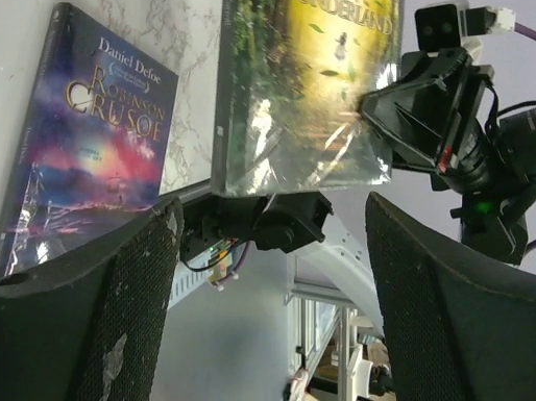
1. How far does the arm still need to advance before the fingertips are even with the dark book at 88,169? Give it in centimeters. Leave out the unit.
12.5
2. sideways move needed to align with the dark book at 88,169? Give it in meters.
left by 0.155
